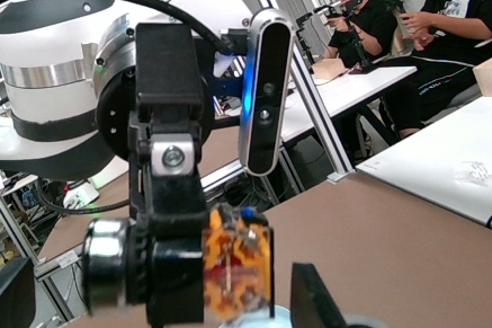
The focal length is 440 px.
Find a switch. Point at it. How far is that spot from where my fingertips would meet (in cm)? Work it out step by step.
Where the fingertips would meet: pixel (166, 271), depth ≈ 16.4 cm
Switch: pixel (235, 274), depth ≈ 18.6 cm
Ahead = object depth - fingertip depth = 18.6 - 16.4 = 2.2 cm
Right of the fingertips ≈ 2.8 cm
Down from the fingertips ≈ 1.0 cm
Straight-line distance = sqrt(ahead^2 + right^2 + down^2) = sqrt(2.2^2 + 2.8^2 + 1.0^2) = 3.7 cm
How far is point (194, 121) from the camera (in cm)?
22.9
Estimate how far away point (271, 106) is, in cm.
28.5
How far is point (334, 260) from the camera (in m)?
0.89
